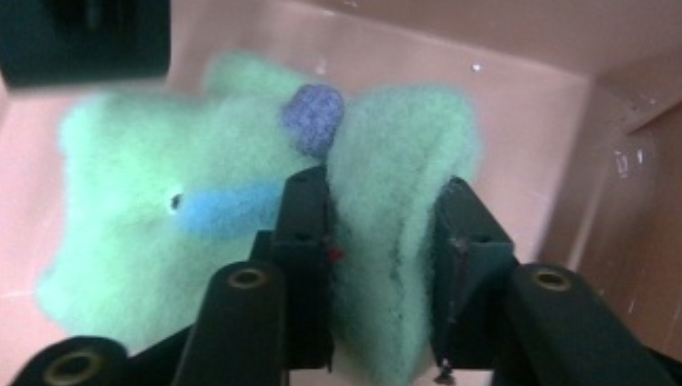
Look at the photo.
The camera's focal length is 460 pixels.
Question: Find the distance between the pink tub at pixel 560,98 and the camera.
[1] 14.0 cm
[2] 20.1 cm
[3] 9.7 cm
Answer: [1] 14.0 cm

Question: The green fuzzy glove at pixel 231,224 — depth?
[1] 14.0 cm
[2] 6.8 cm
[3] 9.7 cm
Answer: [3] 9.7 cm

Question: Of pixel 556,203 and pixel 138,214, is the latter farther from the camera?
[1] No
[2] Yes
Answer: [1] No

